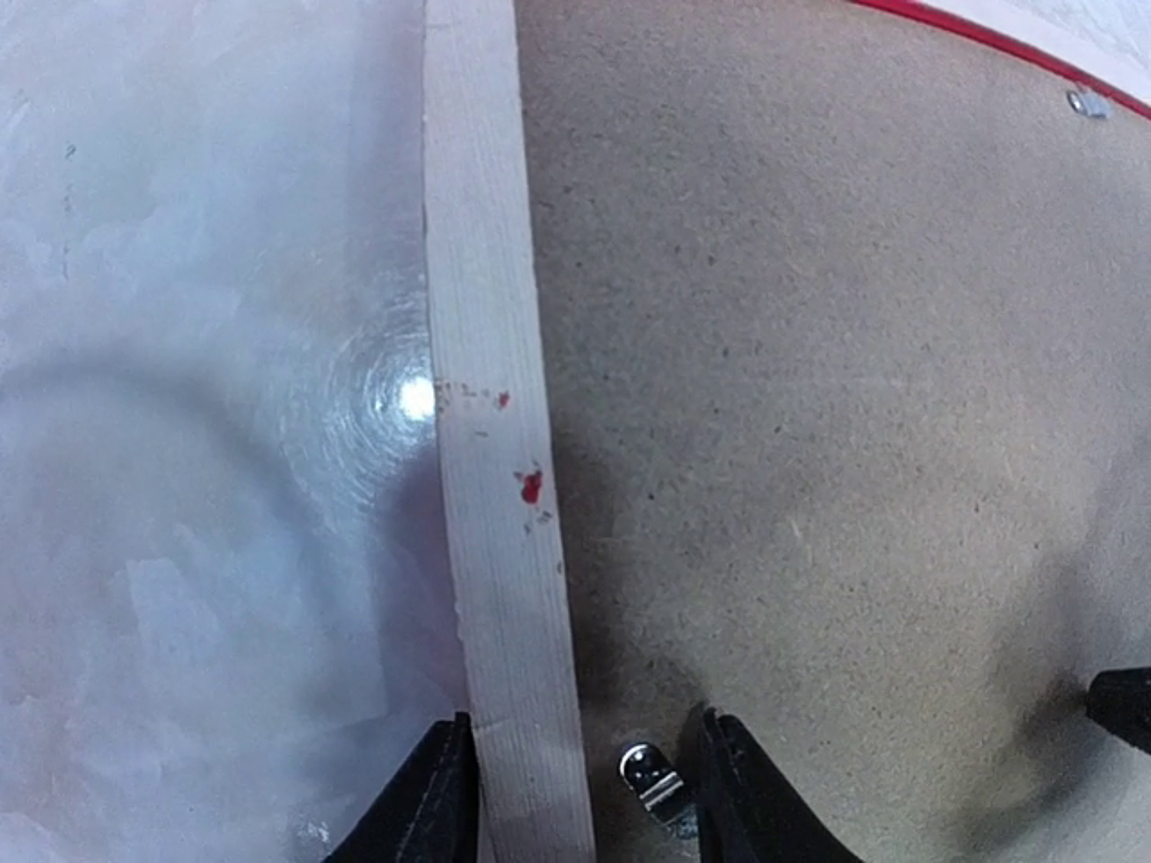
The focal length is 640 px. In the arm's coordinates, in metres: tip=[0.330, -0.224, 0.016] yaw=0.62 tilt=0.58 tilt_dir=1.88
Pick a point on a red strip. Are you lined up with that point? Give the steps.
Red strip: at (1026, 53)
Going straight down, the gripper lands at: (585, 747)
Offset right in the picture ~ 0.126 m
Offset up in the picture ~ 0.156 m
Picture right, in the arm's axes = (cos(yaw), sin(yaw)) = (cos(0.62), sin(0.62)) = (0.814, 0.581)
Picture up, in the arm's axes = (-sin(yaw), cos(yaw)) = (-0.581, 0.814)
Move = offset right * picture right + offset up * picture up = 0.126 * (0.814, 0.581) + 0.156 * (-0.581, 0.814) = (0.012, 0.200) m
New position = tip + move = (0.330, -0.224) + (0.012, 0.200) = (0.342, -0.024) m
Distance to move = sqrt(0.012**2 + 0.200**2) = 0.200 m
Lined up (within 0.02 m)? 0.200 >= 0.02, so no
